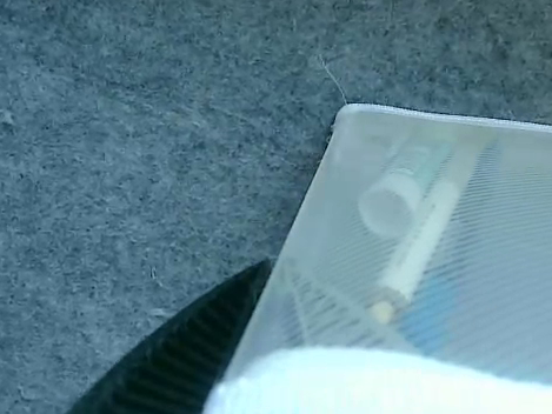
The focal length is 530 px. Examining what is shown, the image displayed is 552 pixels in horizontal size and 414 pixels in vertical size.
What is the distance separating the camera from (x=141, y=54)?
0.800ft

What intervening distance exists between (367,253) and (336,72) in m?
0.09

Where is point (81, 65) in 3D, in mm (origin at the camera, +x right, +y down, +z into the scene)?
(-88, -65, 244)

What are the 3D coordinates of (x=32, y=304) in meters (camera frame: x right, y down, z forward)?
(-0.113, 0.045, 0.252)

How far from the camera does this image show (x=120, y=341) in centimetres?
25.2

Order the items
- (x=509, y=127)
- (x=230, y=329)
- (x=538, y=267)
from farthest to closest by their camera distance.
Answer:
(x=509, y=127), (x=538, y=267), (x=230, y=329)

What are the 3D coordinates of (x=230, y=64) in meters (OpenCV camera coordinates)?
(-0.021, -0.066, 0.244)

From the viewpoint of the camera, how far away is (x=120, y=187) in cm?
24.7

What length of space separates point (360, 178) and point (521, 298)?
81mm

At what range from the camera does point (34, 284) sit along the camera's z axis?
0.25 meters

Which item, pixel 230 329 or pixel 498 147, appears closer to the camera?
pixel 230 329

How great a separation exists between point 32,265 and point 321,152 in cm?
14.4

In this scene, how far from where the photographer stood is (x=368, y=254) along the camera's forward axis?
21.6 centimetres

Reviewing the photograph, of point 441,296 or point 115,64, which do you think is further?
point 115,64

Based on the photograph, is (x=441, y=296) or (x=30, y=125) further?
(x=30, y=125)

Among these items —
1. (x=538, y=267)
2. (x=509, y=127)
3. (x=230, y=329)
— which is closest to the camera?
(x=230, y=329)

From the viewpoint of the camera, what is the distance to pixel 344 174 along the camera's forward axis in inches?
8.96

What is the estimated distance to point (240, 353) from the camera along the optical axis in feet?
0.37

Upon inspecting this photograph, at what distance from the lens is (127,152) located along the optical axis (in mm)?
246

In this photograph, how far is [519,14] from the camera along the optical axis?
0.790 feet

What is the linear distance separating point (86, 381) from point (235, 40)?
0.17m

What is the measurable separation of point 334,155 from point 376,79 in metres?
0.04
